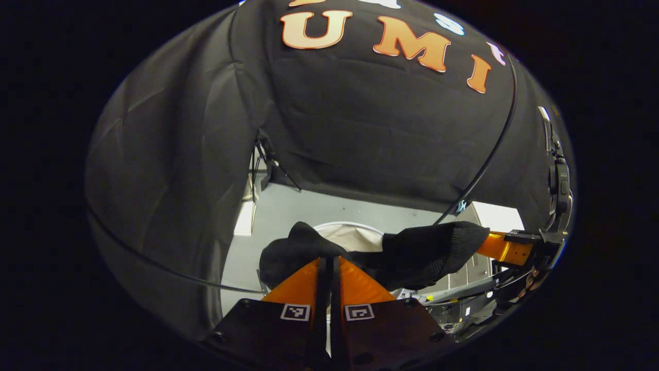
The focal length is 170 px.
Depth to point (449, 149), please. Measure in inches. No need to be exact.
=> 28 in.
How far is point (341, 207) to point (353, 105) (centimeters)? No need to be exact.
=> 72 cm.
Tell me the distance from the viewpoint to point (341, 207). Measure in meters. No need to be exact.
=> 1.08 m.
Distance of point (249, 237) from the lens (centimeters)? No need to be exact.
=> 83 cm.
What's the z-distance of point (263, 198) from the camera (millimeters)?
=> 1026 mm.
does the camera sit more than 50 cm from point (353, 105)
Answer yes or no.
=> Yes.
